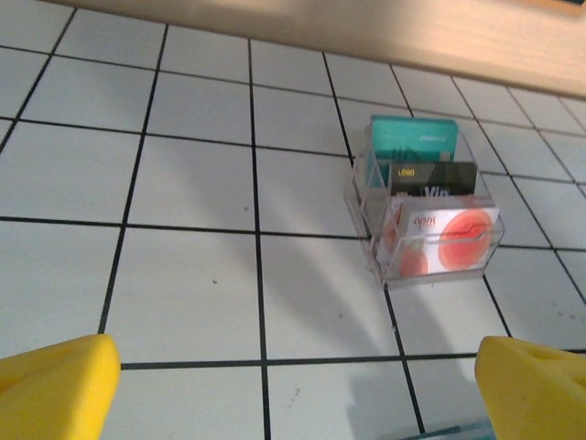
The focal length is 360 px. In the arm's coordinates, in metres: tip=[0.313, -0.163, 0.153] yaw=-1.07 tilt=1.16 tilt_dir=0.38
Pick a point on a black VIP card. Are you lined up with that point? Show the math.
Black VIP card: pixel (426, 179)
Going straight down, the gripper lands at: (228, 438)
Gap right in the image ~ 0.132 m
Gap up in the image ~ 0.179 m
Image right, in the arm's axes = (cos(yaw), sin(yaw)) = (cos(-1.07), sin(-1.07)) = (0.480, -0.877)
Image up, in the arm's axes = (-sin(yaw), cos(yaw)) = (0.877, 0.480)
Move = gap right * image right + gap up * image up = 0.132 * (0.480, -0.877) + 0.179 * (0.877, 0.480) = (0.220, -0.030) m
New position = tip + move = (0.313, -0.163) + (0.220, -0.030) = (0.533, -0.193) m
Distance to move = sqrt(0.220**2 + (-0.030)**2) = 0.222 m
Lined up (within 0.02 m)? 0.222 >= 0.02, so no
